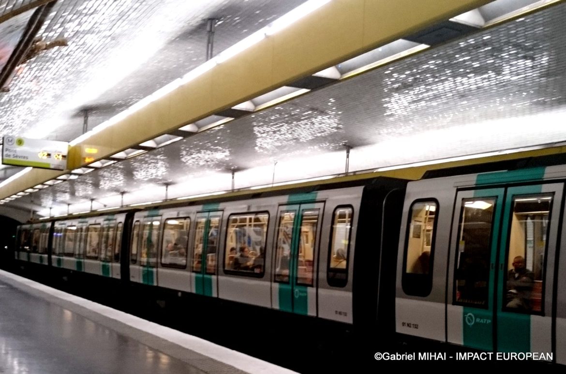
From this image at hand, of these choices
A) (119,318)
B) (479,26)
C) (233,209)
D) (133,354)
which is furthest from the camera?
(233,209)

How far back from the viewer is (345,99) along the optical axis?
368 inches

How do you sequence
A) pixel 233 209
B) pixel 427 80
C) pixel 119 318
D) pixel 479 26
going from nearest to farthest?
pixel 479 26, pixel 427 80, pixel 119 318, pixel 233 209

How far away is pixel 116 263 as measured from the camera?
17922 mm

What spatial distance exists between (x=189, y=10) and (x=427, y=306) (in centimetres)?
539

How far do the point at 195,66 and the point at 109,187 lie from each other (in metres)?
13.3

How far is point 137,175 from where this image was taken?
19312mm

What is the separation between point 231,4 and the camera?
841 cm

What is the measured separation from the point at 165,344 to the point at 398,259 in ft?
10.4

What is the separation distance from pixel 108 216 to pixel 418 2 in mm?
16123

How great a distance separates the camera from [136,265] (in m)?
16.3

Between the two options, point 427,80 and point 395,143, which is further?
point 395,143

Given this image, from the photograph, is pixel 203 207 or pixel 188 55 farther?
pixel 203 207

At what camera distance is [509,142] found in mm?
10984

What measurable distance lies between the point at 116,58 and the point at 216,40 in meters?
2.02

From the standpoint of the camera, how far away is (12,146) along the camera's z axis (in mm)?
14352

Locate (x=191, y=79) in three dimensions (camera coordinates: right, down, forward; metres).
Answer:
(-1.57, -1.85, 9.88)

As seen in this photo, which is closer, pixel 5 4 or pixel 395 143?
pixel 5 4

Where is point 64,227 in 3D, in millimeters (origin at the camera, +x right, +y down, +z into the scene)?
(-9485, 1765, 24859)

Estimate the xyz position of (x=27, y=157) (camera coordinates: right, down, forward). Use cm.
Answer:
(-652, -75, 1461)

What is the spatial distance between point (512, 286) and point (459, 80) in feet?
10.9

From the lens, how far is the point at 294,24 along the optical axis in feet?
24.0

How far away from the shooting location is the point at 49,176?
1916cm
